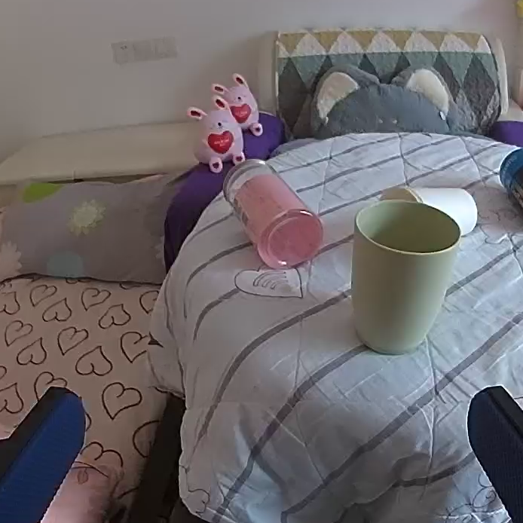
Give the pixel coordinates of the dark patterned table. Dark patterned table not visible
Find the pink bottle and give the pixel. (276,223)
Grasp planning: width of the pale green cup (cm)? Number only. 7.3
